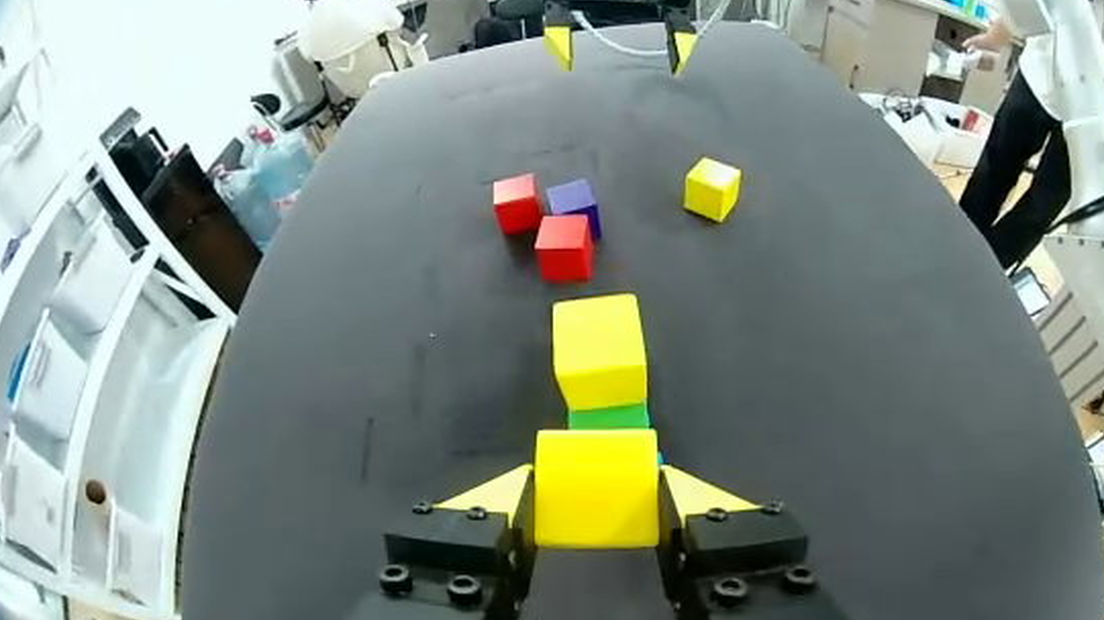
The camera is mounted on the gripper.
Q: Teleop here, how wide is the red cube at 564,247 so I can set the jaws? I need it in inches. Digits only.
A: 1.4
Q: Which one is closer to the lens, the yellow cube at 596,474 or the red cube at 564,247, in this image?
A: yellow cube
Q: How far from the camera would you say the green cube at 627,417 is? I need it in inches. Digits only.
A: 6.2
